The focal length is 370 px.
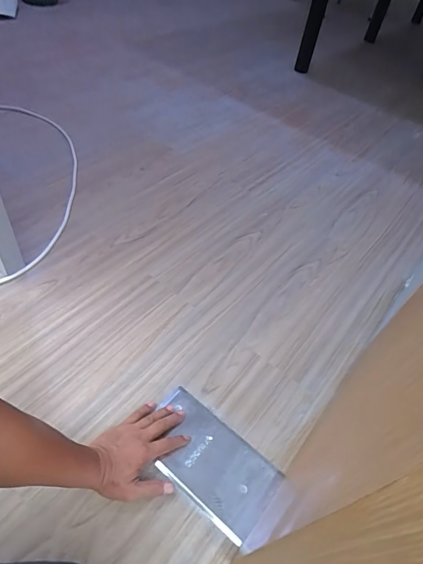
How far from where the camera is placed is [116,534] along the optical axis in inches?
20.88

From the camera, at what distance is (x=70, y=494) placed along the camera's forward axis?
1.811 feet

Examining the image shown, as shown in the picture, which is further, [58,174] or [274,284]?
[58,174]

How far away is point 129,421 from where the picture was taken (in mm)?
616

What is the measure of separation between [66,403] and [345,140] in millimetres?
1295

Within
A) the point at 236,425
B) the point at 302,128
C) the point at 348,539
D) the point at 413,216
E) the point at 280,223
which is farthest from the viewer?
the point at 302,128

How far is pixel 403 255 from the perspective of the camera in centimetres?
102.5

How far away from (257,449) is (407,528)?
0.476 metres

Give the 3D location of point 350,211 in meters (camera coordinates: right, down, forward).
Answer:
(0.418, -0.213, 1.111)

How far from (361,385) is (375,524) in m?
0.543

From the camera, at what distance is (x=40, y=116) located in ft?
4.063

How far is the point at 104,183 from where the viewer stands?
1052mm

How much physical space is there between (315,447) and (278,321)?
26.9 cm

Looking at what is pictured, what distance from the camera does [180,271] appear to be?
875 mm

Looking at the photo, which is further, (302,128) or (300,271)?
(302,128)

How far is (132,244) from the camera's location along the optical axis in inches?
35.67

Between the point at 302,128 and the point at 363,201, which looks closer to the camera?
the point at 363,201

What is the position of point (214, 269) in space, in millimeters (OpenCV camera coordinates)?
(6, -29, 887)

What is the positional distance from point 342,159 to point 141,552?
1.265 meters

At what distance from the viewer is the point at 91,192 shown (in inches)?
39.91

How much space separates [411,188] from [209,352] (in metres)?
0.965

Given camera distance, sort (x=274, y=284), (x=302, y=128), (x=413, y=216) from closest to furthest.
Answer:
(x=274, y=284), (x=413, y=216), (x=302, y=128)

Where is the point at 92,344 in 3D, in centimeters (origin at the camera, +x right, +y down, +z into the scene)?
(-23.4, 12.3, 72.2)
